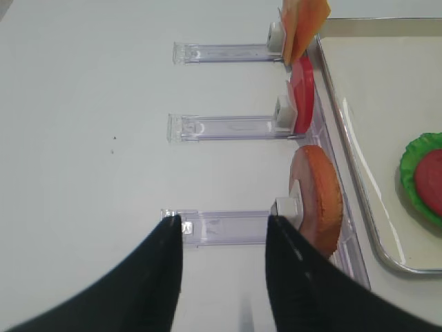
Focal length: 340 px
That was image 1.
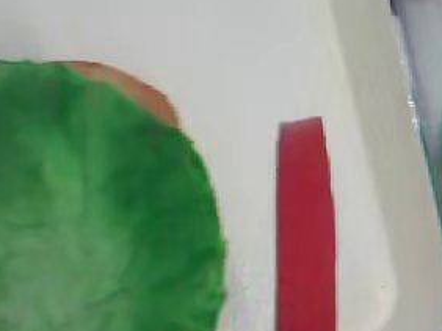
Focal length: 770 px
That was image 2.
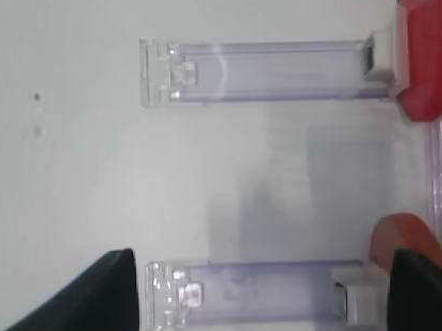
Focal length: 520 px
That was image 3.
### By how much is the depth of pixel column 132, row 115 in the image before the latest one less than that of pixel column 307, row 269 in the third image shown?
65mm

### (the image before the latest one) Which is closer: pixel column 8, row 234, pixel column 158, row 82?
pixel column 8, row 234

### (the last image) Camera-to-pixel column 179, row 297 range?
about 307mm

